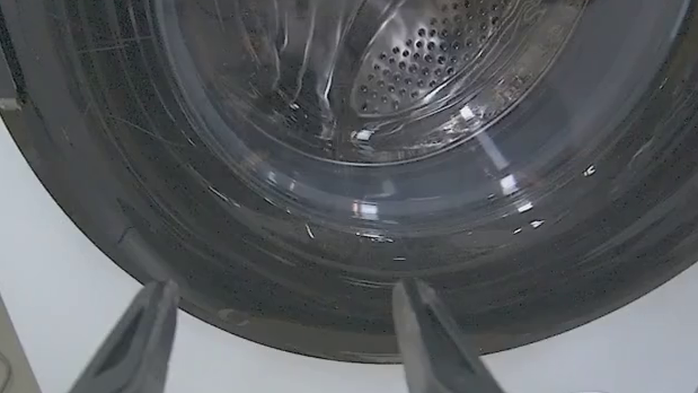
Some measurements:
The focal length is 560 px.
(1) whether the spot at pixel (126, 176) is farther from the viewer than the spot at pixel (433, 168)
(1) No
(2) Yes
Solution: (1)
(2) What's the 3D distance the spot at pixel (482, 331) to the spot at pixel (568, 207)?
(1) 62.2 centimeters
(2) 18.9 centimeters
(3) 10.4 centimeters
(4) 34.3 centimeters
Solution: (3)
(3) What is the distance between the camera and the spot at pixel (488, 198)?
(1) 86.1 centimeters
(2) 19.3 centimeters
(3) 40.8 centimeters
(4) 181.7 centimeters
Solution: (3)
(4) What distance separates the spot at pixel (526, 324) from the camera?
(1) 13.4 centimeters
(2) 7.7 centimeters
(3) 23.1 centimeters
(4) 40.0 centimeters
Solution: (4)
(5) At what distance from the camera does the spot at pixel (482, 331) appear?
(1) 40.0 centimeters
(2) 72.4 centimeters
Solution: (1)
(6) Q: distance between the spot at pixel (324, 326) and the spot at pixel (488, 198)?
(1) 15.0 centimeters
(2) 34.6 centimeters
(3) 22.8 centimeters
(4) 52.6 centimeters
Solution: (1)
